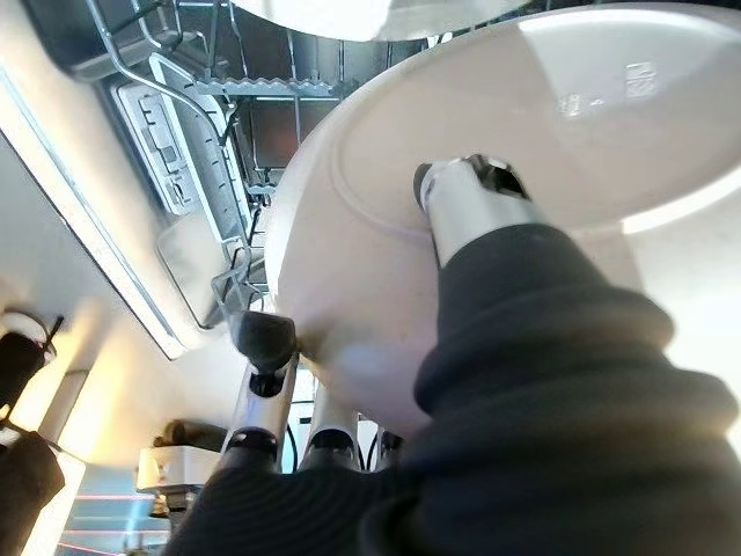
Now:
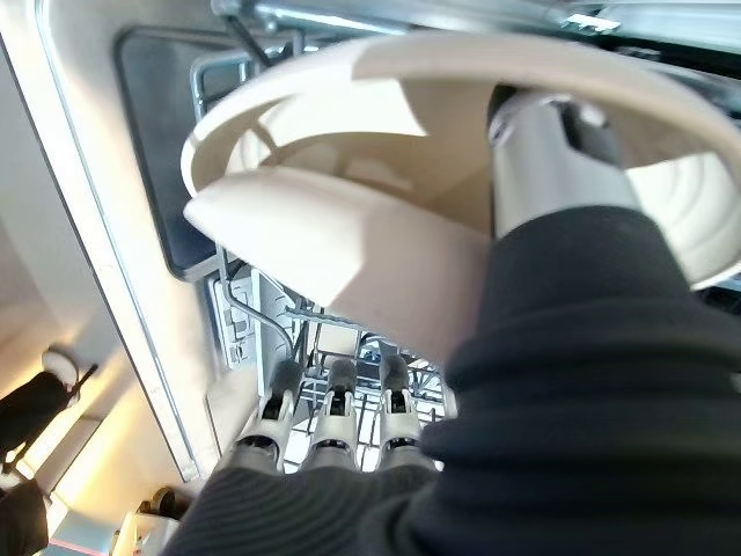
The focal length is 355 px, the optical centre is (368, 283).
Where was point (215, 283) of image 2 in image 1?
[119, 89]
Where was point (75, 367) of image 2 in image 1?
[40, 323]
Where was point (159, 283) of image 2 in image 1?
[49, 86]
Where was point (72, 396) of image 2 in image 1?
[45, 352]
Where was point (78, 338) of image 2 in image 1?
[33, 293]
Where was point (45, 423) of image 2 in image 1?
[24, 380]
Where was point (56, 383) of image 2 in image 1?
[23, 343]
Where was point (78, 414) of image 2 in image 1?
[62, 369]
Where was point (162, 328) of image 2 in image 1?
[75, 156]
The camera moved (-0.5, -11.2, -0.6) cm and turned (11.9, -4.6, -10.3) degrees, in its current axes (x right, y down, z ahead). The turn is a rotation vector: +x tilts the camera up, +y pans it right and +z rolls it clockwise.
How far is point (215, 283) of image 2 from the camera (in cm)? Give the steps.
In image 1: (119, 89)
Lens distortion: small
Without the rotation = (119, 89) rotated by (-11.9, 4.6, 10.3) degrees = (206, 150)
Disparity in y = 150 - 283 = -133 px
Pixels from centre = 150 - 283 = -133 px
Depth = (focal length * move down - pixels from centre * move ahead) / disparity = (355 * (-11.2) - (-133) * (-0.6)) / (-133) = (-3976 - 79.8) / (-133) = -4055.8 / (-133) = 30.5 cm
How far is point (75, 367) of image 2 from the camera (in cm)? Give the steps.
In image 1: (40, 323)
Lens distortion: small
Without the rotation = (40, 323) rotated by (-11.9, 4.6, 10.3) degrees = (73, 339)
Disparity in y = 339 - 367 = -28 px
Pixels from centre = 339 - 283 = 56 px
Depth = (focal length * move down - pixels from centre * move ahead) / disparity = (355 * (-11.2) - 56 * (-0.6)) / (-28) = (-3976 - (-33.6)) / (-28) = -3942.4 / (-28) = 140.8 cm
